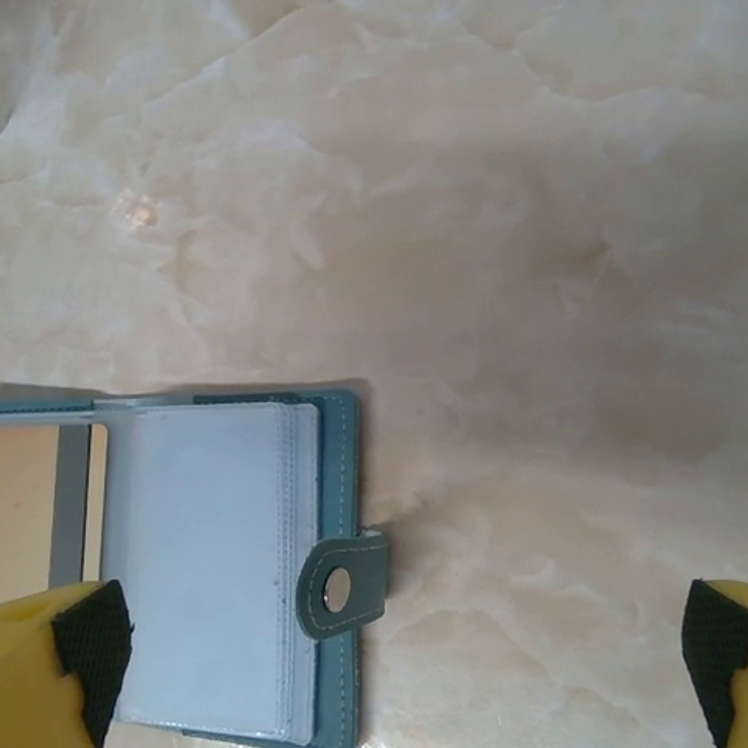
The arm's lateral step to align the jaws with the card holder at (173, 552) is 2.8 inches left.
The approach-axis offset between the TCP and the card holder at (173, 552) is 3.1 inches.
